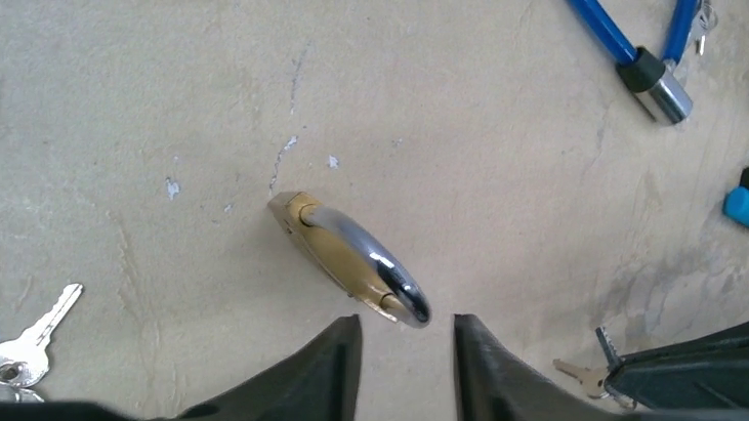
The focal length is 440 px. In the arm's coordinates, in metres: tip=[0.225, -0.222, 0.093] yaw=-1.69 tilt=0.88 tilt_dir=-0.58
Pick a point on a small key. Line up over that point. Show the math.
Small key: at (589, 376)
Spot straight below the gripper: (336, 288)
Offset right in the picture ≈ 0.187 m
Offset up in the picture ≈ -0.078 m
Picture right, in the arm's axes = (cos(yaw), sin(yaw)) = (cos(-1.69), sin(-1.69)) = (-0.119, -0.993)
Picture up, in the arm's axes = (-sin(yaw), cos(yaw)) = (0.993, -0.119)
Move = offset right * picture right + offset up * picture up = 0.187 * (-0.119, -0.993) + (-0.078) * (0.993, -0.119) = (-0.100, -0.176) m
Goal = tip + move = (0.225, -0.222) + (-0.100, -0.176) = (0.125, -0.398) m
Distance to move = sqrt((-0.100)^2 + (-0.176)^2) = 0.202 m
Lined up already (within 0.02 m)? 0.202 >= 0.02, so no
